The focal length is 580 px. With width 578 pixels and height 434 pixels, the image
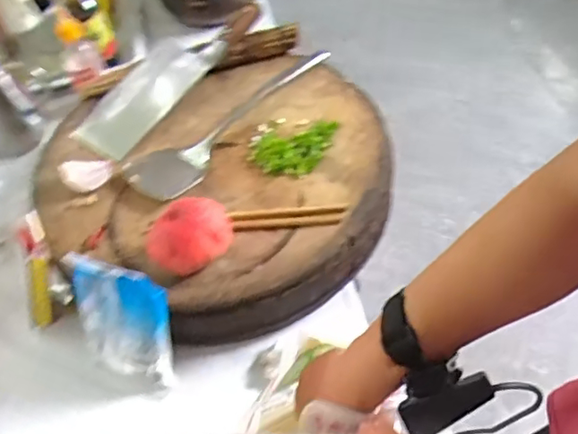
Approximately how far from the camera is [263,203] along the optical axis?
2.368ft

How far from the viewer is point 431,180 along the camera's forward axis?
6.263 feet

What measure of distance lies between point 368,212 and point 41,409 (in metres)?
0.444

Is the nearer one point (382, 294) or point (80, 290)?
point (80, 290)

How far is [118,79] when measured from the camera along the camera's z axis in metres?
0.962

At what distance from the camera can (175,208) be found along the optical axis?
2.098ft

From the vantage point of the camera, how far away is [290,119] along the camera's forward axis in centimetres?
83.4

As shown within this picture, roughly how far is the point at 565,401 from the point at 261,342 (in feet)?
1.127

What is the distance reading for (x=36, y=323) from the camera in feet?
2.499

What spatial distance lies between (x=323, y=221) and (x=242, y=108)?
0.281 meters

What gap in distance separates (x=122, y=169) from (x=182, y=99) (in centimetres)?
17.2

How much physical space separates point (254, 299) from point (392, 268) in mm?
1121

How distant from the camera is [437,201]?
1867mm

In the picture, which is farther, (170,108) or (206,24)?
(206,24)

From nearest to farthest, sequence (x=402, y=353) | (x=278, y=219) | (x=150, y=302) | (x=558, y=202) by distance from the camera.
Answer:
1. (x=558, y=202)
2. (x=402, y=353)
3. (x=150, y=302)
4. (x=278, y=219)

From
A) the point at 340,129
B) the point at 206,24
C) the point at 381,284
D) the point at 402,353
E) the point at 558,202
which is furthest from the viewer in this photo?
the point at 381,284

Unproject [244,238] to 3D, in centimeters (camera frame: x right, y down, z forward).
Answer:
(-5.3, 2.6, 69.4)

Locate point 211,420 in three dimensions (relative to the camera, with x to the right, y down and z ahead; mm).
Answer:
(-87, 229, 660)

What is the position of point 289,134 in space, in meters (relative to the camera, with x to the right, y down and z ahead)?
(0.000, -0.116, 0.822)

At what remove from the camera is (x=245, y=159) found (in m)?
0.796

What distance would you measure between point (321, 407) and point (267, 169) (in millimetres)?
385

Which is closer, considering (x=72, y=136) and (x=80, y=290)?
(x=80, y=290)

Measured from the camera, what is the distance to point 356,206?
0.700 m
